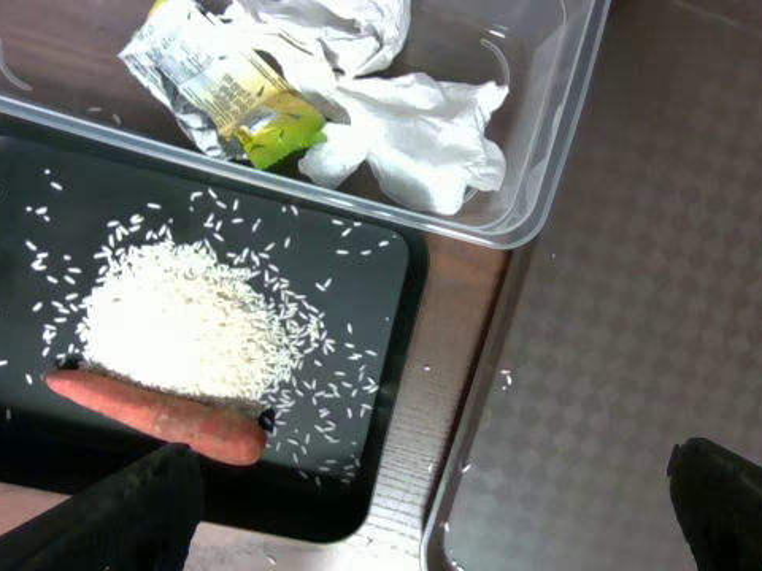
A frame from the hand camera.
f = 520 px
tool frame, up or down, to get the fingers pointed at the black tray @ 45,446 down
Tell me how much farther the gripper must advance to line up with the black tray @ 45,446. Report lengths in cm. 16.1 centimeters
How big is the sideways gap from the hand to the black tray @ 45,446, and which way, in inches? left by 9.1 inches
